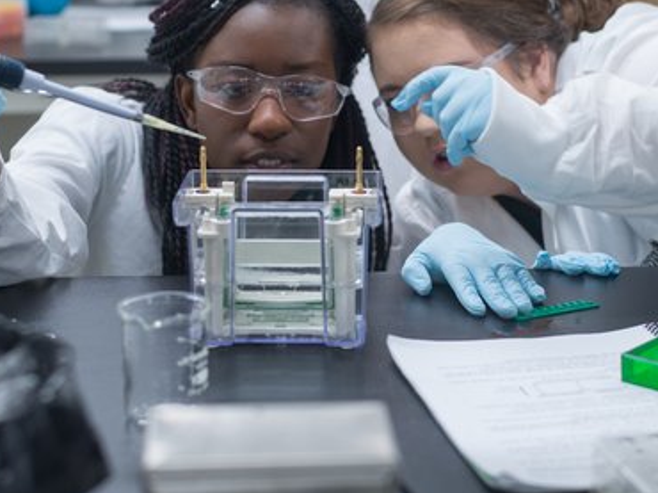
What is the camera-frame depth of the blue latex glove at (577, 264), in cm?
134.5
